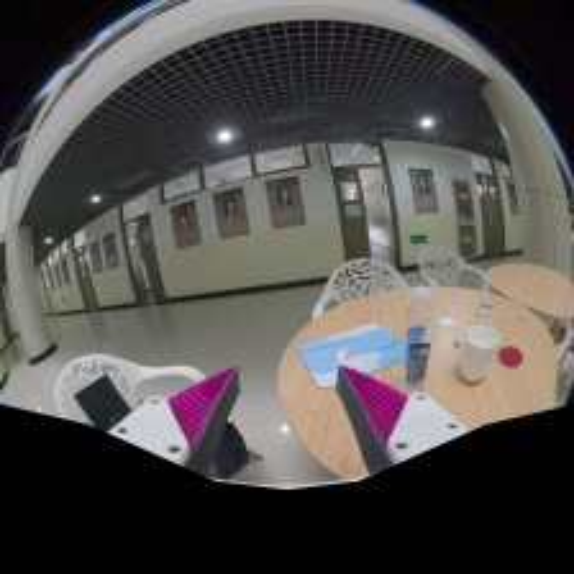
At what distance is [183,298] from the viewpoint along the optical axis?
4.433 metres

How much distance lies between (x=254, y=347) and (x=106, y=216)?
16.242 ft

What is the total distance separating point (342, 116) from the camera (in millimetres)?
2337

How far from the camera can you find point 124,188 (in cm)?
292.3

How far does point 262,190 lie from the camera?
149.53 inches

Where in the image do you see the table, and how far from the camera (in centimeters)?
(324, 418), 35.1 centimeters

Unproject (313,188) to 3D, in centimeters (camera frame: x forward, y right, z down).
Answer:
(374.3, 47.6, -175.4)

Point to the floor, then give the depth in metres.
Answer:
(219, 329), 2.878 metres

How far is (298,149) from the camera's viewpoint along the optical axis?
3.552 meters

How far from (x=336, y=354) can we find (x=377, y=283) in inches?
40.40

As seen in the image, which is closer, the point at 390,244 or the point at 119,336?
the point at 119,336

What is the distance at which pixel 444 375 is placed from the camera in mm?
364

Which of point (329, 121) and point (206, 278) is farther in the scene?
point (206, 278)

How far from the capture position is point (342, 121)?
250.2 centimetres

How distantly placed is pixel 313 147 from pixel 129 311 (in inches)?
213.99

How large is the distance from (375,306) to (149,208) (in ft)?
15.876

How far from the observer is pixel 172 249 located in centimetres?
415.7

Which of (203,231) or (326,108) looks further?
(203,231)

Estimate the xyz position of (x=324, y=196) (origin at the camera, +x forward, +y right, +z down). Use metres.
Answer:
(3.775, 0.661, -1.620)
